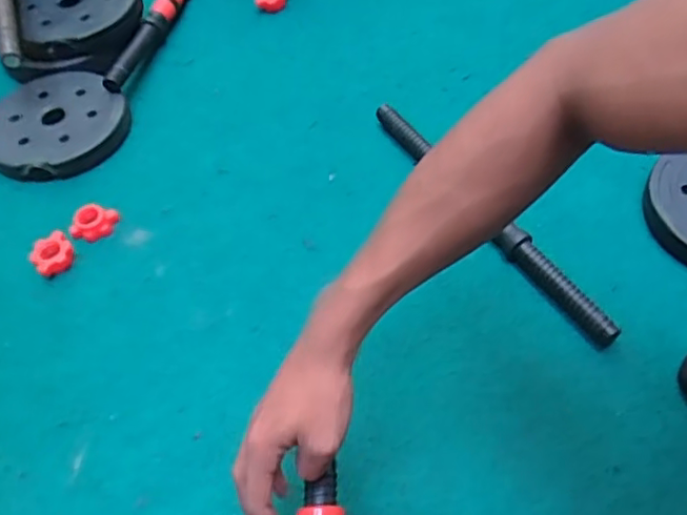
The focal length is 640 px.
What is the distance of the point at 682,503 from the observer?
0.521 metres

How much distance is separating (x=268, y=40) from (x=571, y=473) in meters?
0.709

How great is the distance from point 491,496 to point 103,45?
29.10 inches

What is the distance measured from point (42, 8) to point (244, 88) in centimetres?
29.4

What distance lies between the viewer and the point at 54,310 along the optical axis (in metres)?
0.715

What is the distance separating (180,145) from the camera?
32.99 inches

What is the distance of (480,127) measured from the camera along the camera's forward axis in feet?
1.216

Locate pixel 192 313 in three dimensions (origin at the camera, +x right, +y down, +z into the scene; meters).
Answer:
(-0.156, 0.058, 0.688)

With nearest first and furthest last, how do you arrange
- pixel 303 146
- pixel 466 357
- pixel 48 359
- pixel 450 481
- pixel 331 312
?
pixel 331 312, pixel 450 481, pixel 466 357, pixel 48 359, pixel 303 146

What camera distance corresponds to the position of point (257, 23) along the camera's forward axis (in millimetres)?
947

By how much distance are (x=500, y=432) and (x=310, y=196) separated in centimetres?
34.6

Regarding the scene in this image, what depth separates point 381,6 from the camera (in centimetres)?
92.1

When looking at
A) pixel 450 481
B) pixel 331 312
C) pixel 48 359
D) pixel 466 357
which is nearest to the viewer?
pixel 331 312

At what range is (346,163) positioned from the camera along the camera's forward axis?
0.796 m

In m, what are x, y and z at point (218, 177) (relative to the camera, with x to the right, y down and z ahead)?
(-0.152, -0.100, 0.800)

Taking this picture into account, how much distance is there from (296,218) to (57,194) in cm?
28.8

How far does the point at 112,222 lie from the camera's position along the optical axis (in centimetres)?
74.7

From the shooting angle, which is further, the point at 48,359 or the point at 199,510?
the point at 48,359

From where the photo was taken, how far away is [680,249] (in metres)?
0.642

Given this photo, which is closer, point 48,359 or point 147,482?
point 147,482

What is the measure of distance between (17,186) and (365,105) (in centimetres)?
43.6

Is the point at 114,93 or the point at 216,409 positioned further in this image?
the point at 114,93

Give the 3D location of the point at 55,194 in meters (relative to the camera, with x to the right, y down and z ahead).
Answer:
(-0.338, -0.075, 0.789)
